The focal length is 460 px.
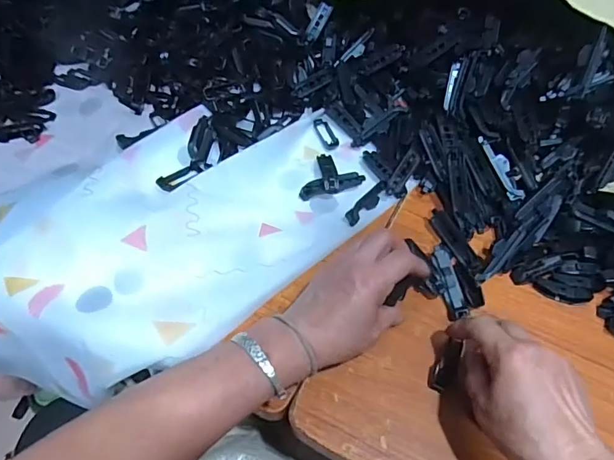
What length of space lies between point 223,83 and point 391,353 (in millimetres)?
381

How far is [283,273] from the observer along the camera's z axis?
1.505 ft

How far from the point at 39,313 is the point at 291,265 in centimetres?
23.9

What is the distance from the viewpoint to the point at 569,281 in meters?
0.445

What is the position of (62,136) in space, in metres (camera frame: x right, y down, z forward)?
(-0.311, -0.119, 0.591)

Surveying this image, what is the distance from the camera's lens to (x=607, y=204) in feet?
1.559

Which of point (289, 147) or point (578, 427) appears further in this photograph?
point (289, 147)

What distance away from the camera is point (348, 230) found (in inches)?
19.10

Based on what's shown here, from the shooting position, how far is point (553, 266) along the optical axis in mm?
453

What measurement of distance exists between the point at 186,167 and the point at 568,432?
44.2 cm

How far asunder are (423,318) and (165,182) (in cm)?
30.9

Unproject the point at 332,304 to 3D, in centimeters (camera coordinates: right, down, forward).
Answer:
(2.0, 5.9, 36.1)

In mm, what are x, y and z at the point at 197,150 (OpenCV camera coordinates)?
(-126, -92, 532)

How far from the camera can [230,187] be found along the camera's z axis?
0.508 metres

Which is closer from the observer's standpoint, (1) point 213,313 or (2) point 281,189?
(1) point 213,313

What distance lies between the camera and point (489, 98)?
48.3cm

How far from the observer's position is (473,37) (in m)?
0.493

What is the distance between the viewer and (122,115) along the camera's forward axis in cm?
60.7

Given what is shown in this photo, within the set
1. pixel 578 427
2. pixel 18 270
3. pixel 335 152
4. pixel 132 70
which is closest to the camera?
pixel 578 427

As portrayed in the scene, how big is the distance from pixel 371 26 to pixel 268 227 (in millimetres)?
319

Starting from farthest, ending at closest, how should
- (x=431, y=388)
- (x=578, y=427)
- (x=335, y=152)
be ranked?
(x=335, y=152), (x=431, y=388), (x=578, y=427)

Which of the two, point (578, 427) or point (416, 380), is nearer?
point (578, 427)

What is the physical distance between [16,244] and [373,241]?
0.351m
